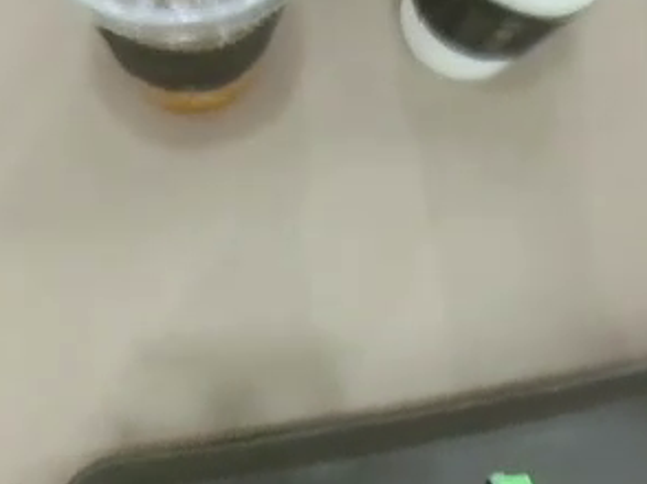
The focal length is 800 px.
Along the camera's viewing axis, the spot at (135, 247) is 33.4 centimeters out.
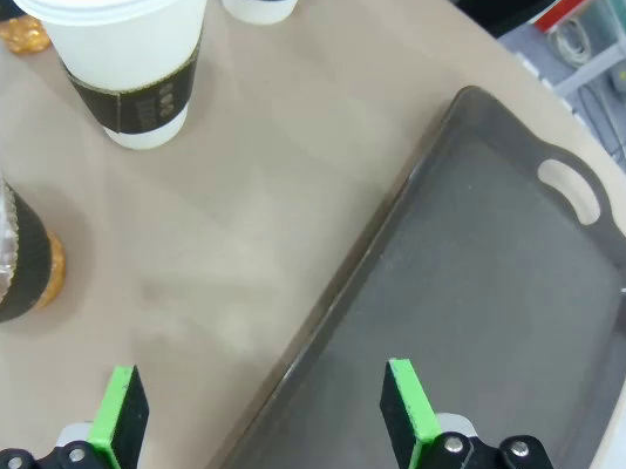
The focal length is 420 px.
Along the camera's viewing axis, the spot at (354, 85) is 30.9 centimeters out.
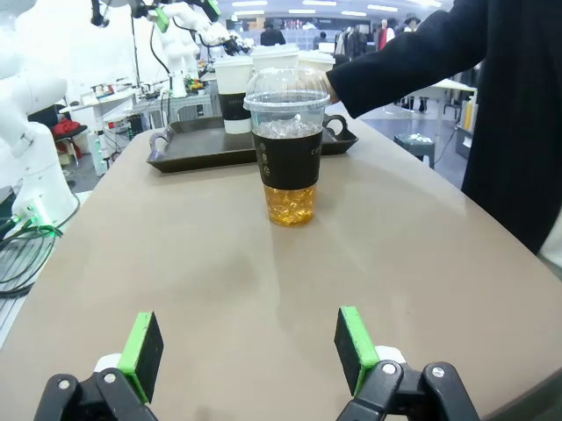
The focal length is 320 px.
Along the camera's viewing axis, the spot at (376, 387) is 7.9 centimeters out.
